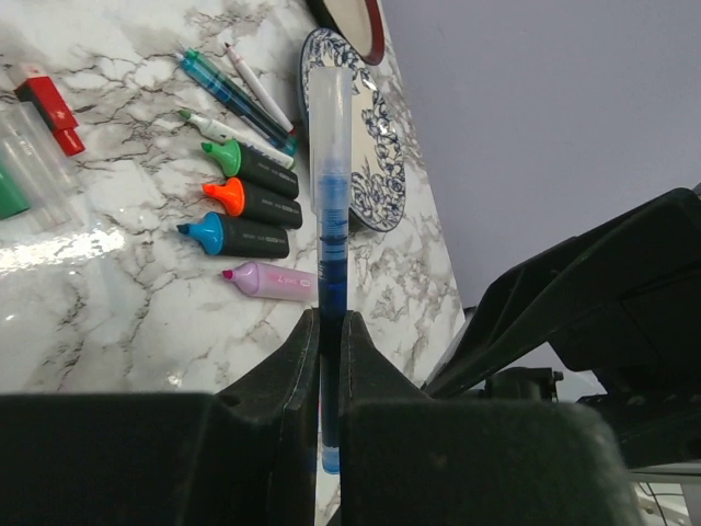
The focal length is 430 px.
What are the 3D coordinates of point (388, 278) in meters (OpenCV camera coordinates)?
(0.040, 0.012, 0.499)

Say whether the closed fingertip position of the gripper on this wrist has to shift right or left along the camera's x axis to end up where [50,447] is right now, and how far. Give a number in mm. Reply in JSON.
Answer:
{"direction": "left", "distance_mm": 16}

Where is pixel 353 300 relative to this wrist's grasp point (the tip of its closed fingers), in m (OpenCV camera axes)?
(0.006, 0.013, 0.267)

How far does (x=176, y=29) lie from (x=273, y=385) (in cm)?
29.0

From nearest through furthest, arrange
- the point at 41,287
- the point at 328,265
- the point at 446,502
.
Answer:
the point at 446,502 < the point at 328,265 < the point at 41,287

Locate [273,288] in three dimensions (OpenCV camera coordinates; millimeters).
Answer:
(-55, 14, 297)

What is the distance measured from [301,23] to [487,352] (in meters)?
0.41

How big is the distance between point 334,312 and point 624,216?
10.8cm

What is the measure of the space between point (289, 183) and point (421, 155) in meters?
0.43

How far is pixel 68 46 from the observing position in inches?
8.49

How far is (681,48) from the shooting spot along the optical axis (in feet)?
1.91

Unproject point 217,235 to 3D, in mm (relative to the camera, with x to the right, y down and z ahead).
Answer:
(-82, -20, 258)

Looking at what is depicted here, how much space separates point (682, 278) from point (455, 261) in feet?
2.08

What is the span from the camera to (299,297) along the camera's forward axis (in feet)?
1.07

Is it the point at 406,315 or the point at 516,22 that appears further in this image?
the point at 516,22

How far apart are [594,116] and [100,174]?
67.5 cm

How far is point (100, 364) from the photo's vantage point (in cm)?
19.8

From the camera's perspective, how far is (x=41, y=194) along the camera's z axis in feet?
0.60

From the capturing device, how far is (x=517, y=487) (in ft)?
0.10

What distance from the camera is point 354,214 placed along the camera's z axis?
0.41m

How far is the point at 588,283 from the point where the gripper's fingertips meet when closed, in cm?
9.3

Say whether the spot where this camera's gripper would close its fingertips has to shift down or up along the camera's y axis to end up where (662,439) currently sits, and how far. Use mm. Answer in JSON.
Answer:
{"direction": "down", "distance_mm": 43}

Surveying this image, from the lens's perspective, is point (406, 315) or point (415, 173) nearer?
point (406, 315)

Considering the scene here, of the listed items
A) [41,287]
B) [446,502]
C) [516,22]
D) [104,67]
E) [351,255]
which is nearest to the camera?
[446,502]

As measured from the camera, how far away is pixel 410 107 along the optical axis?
75.2cm

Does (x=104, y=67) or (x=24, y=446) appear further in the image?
(x=104, y=67)

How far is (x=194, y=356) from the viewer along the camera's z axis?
24.5 cm
